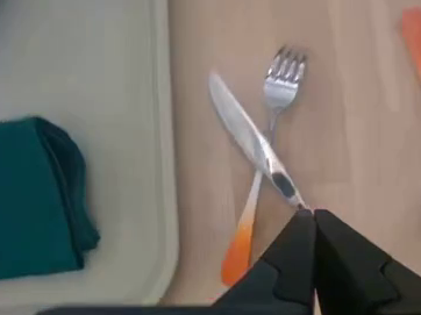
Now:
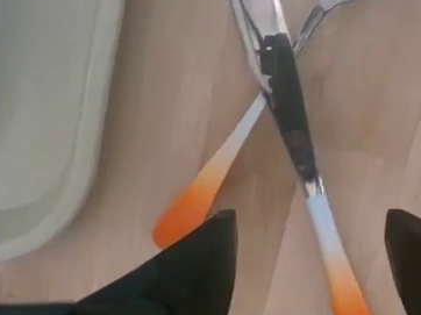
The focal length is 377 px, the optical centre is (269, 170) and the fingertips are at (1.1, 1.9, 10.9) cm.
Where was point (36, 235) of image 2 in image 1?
[152, 298]
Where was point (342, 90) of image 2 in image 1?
[300, 154]
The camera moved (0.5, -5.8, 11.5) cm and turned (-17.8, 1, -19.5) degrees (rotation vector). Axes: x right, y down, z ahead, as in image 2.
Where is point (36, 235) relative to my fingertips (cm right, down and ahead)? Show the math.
Same point in image 1: (152, 298)
Lens distortion: small
Without the rotation = (152, 298) rotated by (17.8, -1, 19.5) degrees = (134, 134)
Parallax in y = 134 - 235 = -101 px
Pixels from centre = 134 - 170 = -36 px
Depth = (focal length · move down - pixels from centre · move ahead) / parallax = (377 · (-5.8) - (-36) · 11.5) / (-101) = (-2186.6 - (-414)) / (-101) = -1772.6 / (-101) = 17.6 cm
Right of the camera = (x - centre x) · depth / focal length = (36 - 269) · 17.6 / 377 = -10.9 cm
Down from the camera = (y - centre y) · depth / focal length = (235 - 170) · 17.6 / 377 = 3.0 cm
Offset = (right, down, depth) - fingertips = (-10.9, 3.0, 17.6) - (1.1, 1.9, 10.9) = (-12.0, 1.1, 6.7) cm
Between the fingers? no
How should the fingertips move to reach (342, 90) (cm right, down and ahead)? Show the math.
Same point in image 1: (300, 154)
Lens distortion: small
Without the rotation = (300, 154) rotated by (17.8, -1, 19.5) degrees = (320, 45)
Parallax in y = 45 - 90 = -45 px
Pixels from centre = 45 - 170 = -125 px
Depth = (focal length · move down - pixels from centre · move ahead) / parallax = (377 · (-5.8) - (-125) · 11.5) / (-45) = (-2186.6 - (-1437.5)) / (-45) = -749.1 / (-45) = 16.6 cm
Right of the camera = (x - centre x) · depth / focal length = (342 - 269) · 16.6 / 377 = 3.2 cm
Down from the camera = (y - centre y) · depth / focal length = (90 - 170) · 16.6 / 377 = -3.5 cm
Offset = (right, down, depth) - fingertips = (3.2, -3.5, 16.6) - (1.1, 1.9, 10.9) = (2.1, -5.4, 5.7) cm
Between the fingers? no
